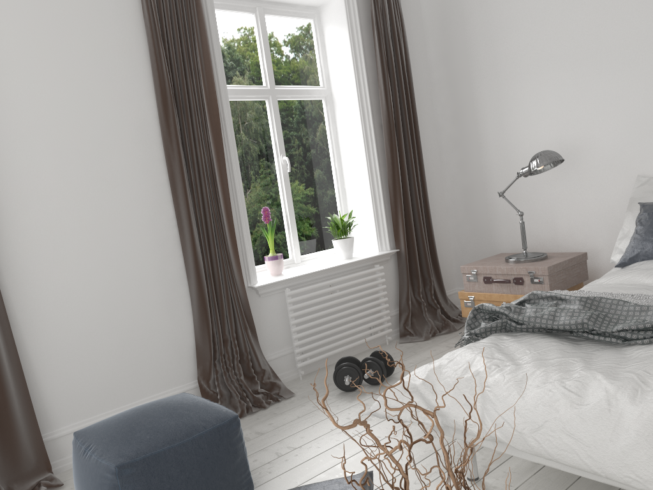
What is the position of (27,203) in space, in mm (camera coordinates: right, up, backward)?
(-1464, 202, -2772)

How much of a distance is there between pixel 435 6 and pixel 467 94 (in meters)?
0.77

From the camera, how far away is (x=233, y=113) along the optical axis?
393 centimetres

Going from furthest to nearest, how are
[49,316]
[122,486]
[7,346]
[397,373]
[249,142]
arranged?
[249,142] → [397,373] → [49,316] → [7,346] → [122,486]

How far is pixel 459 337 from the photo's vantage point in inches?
164

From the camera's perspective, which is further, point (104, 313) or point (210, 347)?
point (210, 347)

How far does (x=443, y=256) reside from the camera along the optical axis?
4.78 m

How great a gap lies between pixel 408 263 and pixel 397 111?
116 centimetres

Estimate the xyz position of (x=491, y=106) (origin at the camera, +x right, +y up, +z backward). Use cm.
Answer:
(126, 106, -433)

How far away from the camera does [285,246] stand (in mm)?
4184

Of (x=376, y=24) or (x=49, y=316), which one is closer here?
(x=49, y=316)

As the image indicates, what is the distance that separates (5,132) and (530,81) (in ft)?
11.0

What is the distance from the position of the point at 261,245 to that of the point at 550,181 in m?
2.13

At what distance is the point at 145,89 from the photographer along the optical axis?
3.16 m

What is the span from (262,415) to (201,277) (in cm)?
86

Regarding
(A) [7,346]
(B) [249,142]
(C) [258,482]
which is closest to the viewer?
(C) [258,482]

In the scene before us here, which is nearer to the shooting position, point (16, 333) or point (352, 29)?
point (16, 333)

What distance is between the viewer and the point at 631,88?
356 centimetres

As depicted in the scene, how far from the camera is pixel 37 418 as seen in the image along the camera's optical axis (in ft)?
9.12

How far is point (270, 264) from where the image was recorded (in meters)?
3.83

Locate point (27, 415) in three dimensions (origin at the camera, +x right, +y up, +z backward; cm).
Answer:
(-142, -81, -268)

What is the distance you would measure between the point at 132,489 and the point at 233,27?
3081 mm

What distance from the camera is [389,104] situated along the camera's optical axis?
13.9 ft
